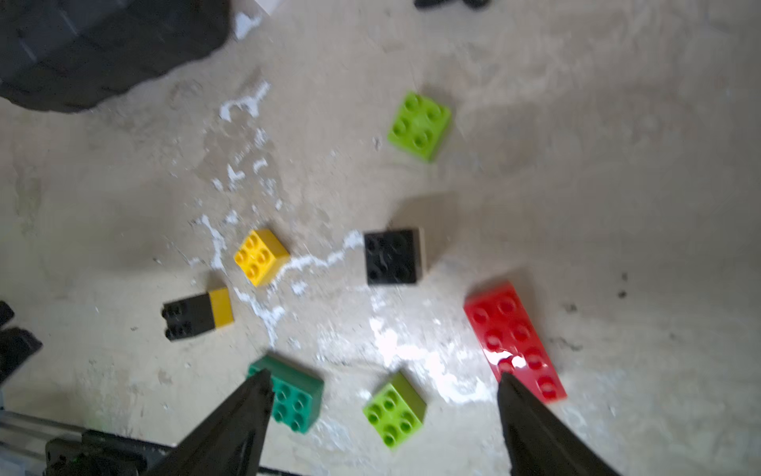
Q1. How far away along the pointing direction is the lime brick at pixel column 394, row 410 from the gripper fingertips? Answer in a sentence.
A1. Along where the gripper points, the separation between its tips and the lime brick at pixel column 394, row 410 is 52 mm.

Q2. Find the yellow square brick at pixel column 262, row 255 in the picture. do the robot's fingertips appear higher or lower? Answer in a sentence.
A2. In the picture, the robot's fingertips appear lower than the yellow square brick at pixel column 262, row 255.

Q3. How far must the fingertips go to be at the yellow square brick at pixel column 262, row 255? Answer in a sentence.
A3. The gap from the gripper tips to the yellow square brick at pixel column 262, row 255 is around 154 mm.

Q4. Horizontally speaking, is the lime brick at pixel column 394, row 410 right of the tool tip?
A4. yep

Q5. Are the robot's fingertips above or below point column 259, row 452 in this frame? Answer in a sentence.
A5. The robot's fingertips appear above point column 259, row 452 in the frame.

